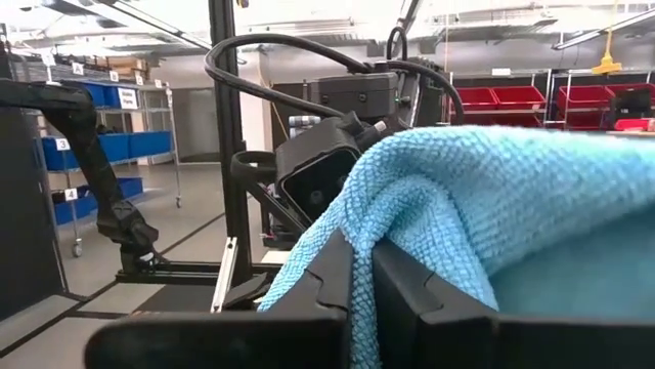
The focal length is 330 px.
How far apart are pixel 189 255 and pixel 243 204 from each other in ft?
7.878

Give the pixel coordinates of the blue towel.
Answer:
(360, 277)

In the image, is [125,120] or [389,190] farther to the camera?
[125,120]

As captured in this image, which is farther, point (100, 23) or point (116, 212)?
point (100, 23)

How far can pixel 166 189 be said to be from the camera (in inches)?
167.99

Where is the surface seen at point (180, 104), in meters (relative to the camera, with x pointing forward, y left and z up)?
(4.779, 2.163, 1.183)

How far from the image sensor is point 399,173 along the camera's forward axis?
96 mm

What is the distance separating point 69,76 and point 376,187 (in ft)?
12.653

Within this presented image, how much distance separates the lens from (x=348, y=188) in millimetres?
97

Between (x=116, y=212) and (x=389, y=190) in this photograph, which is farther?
(x=116, y=212)

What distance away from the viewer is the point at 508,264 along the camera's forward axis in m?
0.096

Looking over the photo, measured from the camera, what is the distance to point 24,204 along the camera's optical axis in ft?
6.922

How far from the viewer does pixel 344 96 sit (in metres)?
0.240

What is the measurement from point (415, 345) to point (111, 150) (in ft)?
12.445

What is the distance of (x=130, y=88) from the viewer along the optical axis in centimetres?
357.0

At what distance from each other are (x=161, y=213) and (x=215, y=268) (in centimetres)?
365.6

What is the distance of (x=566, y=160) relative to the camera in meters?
0.091

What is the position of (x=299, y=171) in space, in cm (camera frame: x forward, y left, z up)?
(19.1, 1.8, 0.8)
